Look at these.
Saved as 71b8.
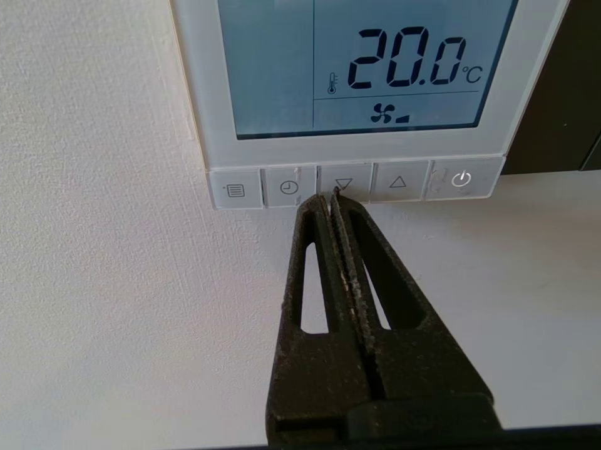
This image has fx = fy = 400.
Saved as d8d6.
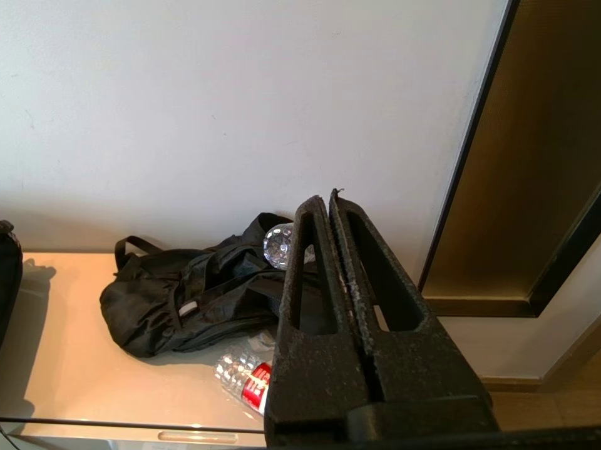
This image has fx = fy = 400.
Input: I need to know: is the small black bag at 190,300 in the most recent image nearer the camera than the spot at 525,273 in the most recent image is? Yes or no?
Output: Yes.
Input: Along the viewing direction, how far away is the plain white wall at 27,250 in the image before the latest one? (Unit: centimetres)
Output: I'd say 15.0 centimeters.
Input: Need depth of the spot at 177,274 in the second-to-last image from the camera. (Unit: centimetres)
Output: It's about 16.5 centimeters away.
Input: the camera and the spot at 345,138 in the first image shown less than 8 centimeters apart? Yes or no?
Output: No.
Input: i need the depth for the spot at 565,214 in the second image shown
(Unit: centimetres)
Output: About 77.5 centimeters from the camera.
